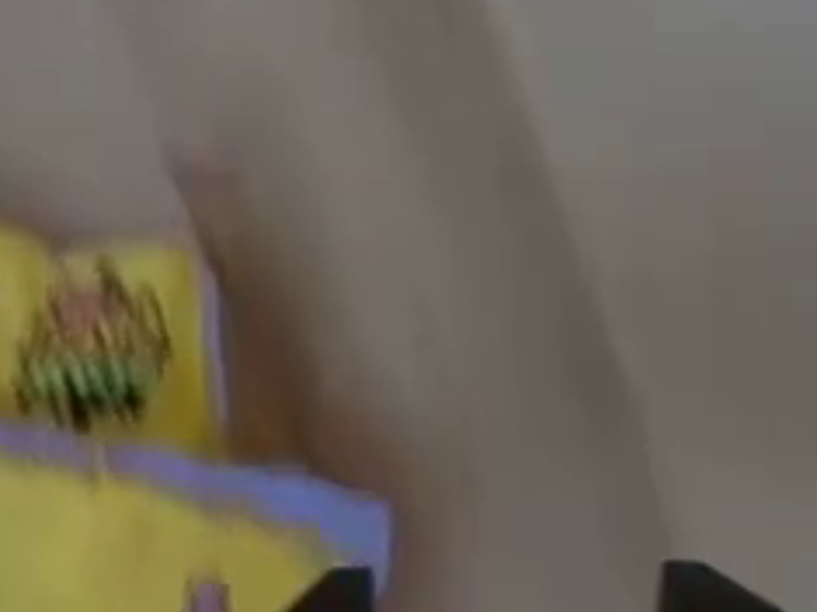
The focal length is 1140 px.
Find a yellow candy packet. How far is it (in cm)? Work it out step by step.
Pixel: (64, 339)
Edges: (24, 418), (59, 251)
Size in the image = √((59 − 24)² + (418 − 251)²) = 171 px
Actual size ≈ 2.3 cm
Depth = focal length × actual size ÷ size in the image = 1140 × 2.3 ÷ 171 = 15.3 cm
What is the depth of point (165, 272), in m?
0.14
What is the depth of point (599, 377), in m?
0.14
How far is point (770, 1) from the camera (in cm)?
12.0
